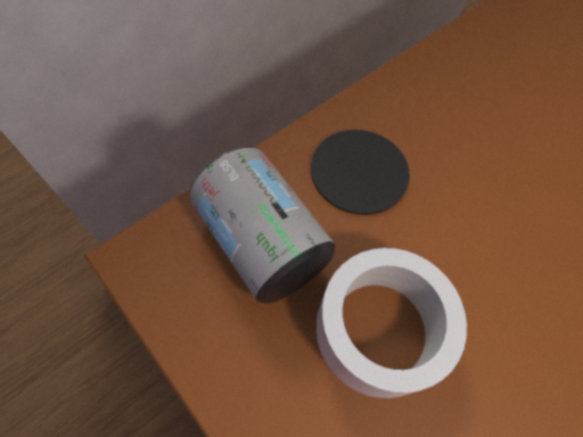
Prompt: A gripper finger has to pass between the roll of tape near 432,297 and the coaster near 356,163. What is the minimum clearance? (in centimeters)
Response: 5.4

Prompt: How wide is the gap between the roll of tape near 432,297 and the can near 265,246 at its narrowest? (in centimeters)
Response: 1.2

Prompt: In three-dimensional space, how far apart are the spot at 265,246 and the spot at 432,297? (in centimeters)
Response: 13.5

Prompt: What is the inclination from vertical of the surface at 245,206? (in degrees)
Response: 73

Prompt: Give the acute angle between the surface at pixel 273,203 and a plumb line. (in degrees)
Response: 77

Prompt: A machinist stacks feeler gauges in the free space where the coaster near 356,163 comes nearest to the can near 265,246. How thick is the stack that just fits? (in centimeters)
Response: 4.3

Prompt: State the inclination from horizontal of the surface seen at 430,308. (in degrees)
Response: 90

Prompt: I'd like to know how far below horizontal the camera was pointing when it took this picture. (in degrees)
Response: 63

